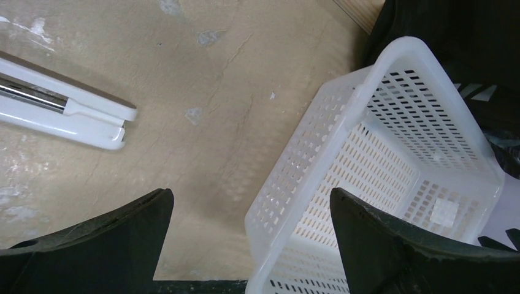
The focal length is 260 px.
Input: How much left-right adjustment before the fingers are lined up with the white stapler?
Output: Left 5.3 inches
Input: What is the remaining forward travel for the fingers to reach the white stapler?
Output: 2.3 inches
